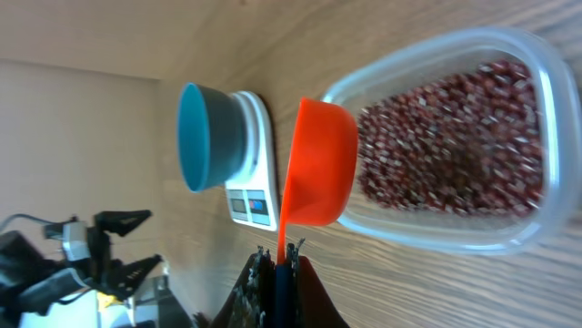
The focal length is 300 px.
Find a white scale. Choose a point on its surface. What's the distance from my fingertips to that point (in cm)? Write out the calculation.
Where the fingertips would meet: at (288, 271), depth: about 9.5 cm
White scale: at (251, 186), depth: about 46.5 cm
Forward = object depth - fingertip depth = 46.5 - 9.5 = 37.0 cm
Right of the fingertips: about -5.8 cm
Down from the fingertips: about 0.2 cm
Distance = sqrt(forward^2 + right^2 + down^2) = sqrt(37.0^2 + (-5.8)^2 + 0.2^2) = 37.5 cm
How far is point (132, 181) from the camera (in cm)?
109.2
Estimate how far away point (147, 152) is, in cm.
111.3
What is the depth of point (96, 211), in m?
1.026
